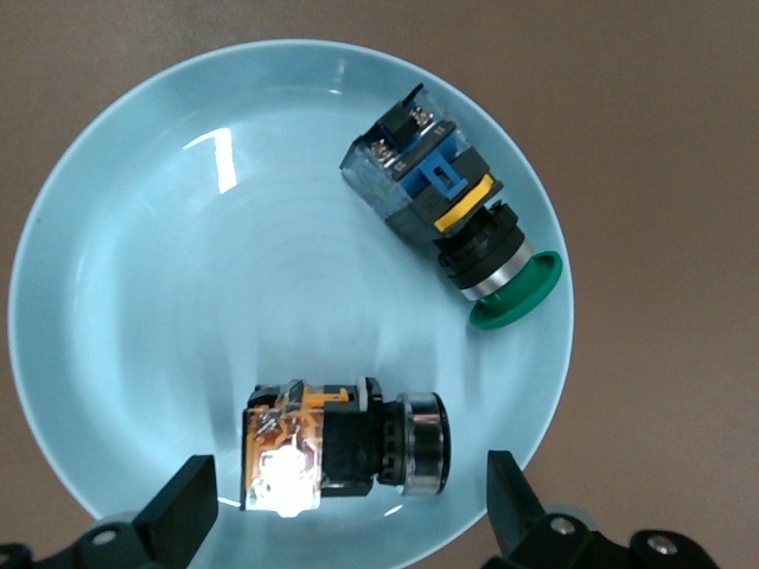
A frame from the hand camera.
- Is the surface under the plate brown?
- Yes, it's brown.
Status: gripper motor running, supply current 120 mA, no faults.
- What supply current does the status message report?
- 120 mA
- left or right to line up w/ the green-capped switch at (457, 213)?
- right
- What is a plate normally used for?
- Serving or holding food
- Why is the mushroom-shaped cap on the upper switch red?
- It isn't red; it's green.
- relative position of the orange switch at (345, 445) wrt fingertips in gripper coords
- left by 2 millimeters; up by 13 millimeters; back by 15 millimeters
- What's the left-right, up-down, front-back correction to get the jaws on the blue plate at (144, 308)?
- left by 73 millimeters; up by 56 millimeters; back by 1 millimeter
